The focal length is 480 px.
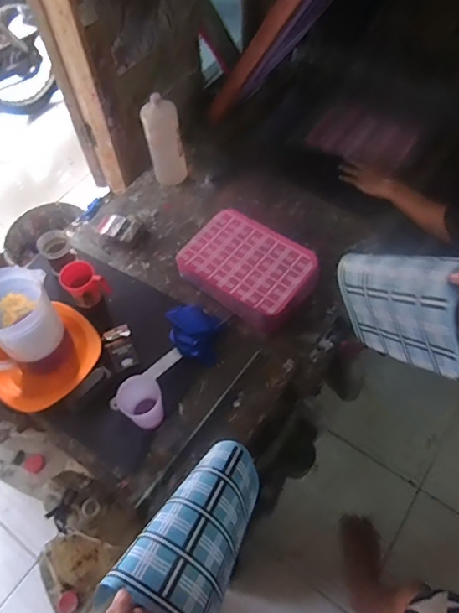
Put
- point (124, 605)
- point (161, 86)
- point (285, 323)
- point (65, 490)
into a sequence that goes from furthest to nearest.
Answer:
point (161, 86) → point (65, 490) → point (285, 323) → point (124, 605)

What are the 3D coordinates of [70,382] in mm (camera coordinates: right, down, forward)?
(-335, 161, 1007)

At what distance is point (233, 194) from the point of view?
1315 millimetres

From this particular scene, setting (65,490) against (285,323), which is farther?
(65,490)

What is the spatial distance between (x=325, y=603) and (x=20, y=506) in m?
1.00

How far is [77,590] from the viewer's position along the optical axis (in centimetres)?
112.7

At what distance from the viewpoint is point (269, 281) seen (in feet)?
3.52

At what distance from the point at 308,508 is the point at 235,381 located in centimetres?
65.1

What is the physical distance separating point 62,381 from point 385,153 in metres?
1.18

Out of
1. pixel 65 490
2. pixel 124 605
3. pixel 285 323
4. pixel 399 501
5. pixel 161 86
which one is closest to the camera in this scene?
pixel 124 605

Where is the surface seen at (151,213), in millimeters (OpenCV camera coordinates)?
(-214, -254, 1301)

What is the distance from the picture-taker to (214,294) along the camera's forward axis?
1.10 metres

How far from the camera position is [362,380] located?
167.2cm

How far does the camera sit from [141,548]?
493 millimetres

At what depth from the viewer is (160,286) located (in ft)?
3.74

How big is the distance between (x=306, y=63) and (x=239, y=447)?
159.1 centimetres

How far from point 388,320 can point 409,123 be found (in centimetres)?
149.5

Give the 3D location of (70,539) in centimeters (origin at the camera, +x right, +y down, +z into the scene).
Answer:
(-41.1, 60.3, 123.8)

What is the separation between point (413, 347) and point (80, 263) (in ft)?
2.40

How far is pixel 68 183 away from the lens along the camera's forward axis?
103.25 inches

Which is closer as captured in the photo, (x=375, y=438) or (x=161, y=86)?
(x=161, y=86)

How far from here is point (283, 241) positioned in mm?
1137

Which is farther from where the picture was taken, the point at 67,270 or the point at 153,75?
the point at 153,75
